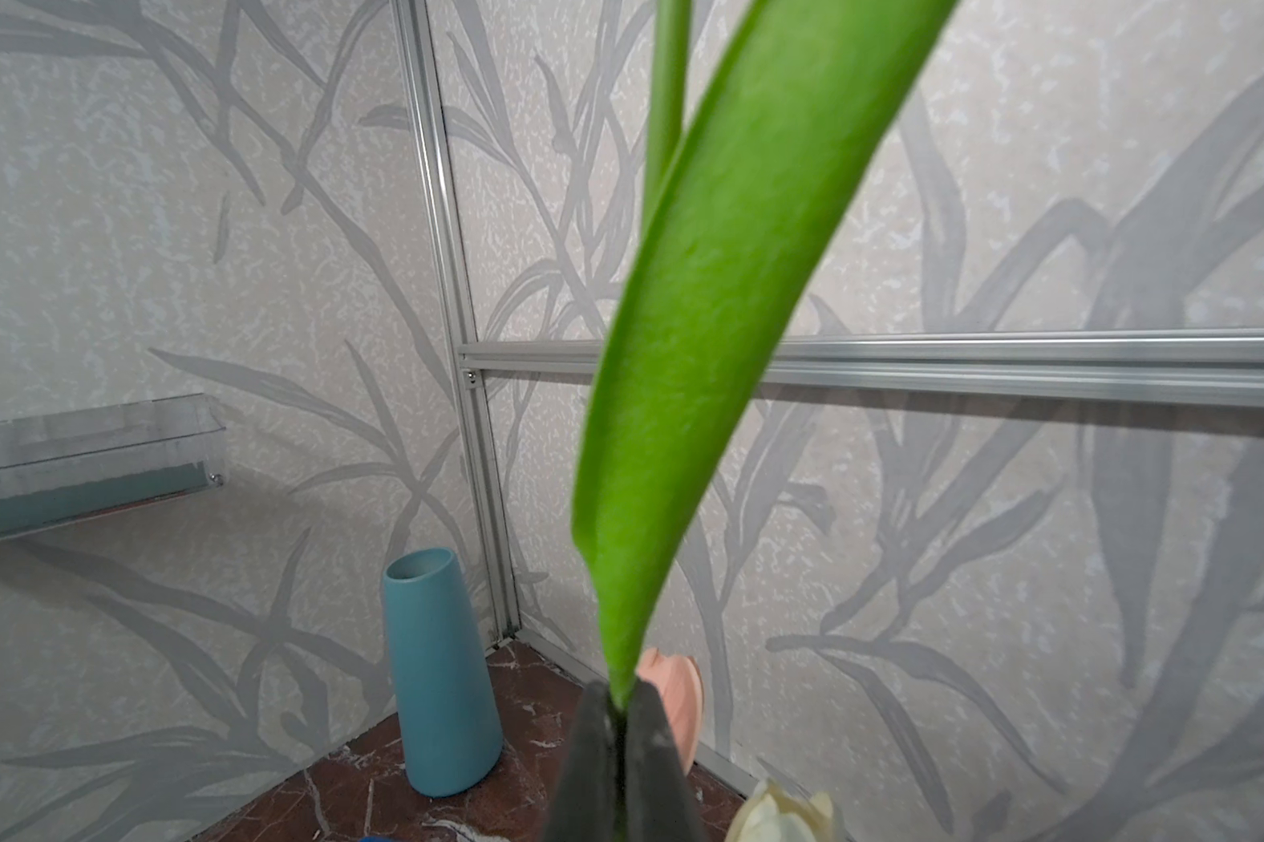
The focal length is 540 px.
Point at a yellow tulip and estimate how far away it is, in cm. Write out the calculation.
Pixel: (785, 831)
Endpoints: (731, 826), (841, 826)
Size in pixels = 841 − 731 = 110 px
Real size ≈ 3.2 cm
Distance from the camera = focal length × real size ÷ size in pixels = 540 × 3.2 ÷ 110 = 15.7 cm
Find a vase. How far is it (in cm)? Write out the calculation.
Pixel: (448, 715)
Endpoints: (392, 679), (485, 664)
Size in pixels = √((485 − 392)² + (679 − 664)²) = 94 px
Real size ≈ 8.9 cm
Distance from the camera = focal length × real size ÷ size in pixels = 540 × 8.9 ÷ 94 = 51.1 cm
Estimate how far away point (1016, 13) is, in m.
0.294
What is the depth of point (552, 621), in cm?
77.6
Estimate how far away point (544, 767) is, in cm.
56.2
